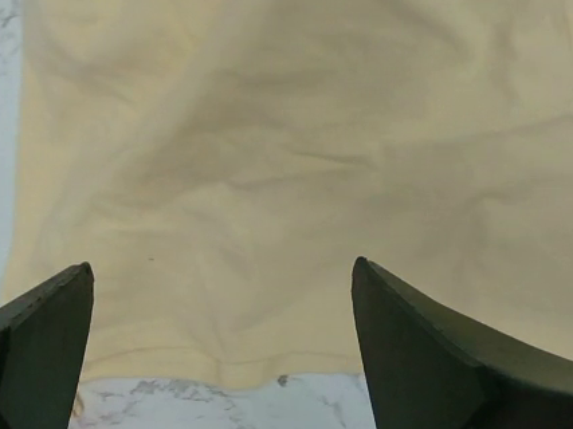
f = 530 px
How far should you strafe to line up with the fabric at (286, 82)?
32mm right
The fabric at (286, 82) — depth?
~263mm
